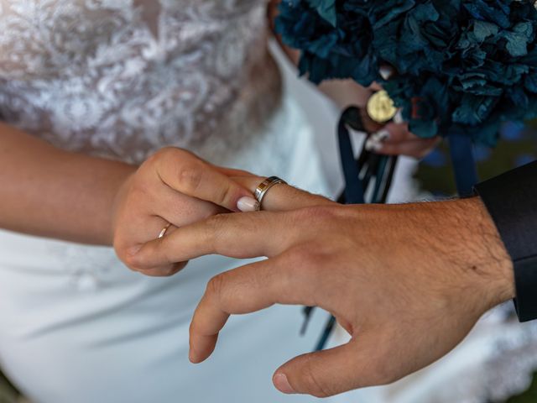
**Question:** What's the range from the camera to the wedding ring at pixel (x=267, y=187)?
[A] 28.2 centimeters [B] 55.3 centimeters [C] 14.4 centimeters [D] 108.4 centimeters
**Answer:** B

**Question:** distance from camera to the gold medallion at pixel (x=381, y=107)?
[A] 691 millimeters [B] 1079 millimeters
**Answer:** A

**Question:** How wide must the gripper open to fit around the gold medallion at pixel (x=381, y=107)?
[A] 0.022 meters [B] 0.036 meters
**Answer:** A

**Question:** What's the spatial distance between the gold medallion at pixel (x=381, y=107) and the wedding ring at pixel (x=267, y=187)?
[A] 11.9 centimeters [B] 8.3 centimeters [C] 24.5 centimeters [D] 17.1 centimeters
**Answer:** D

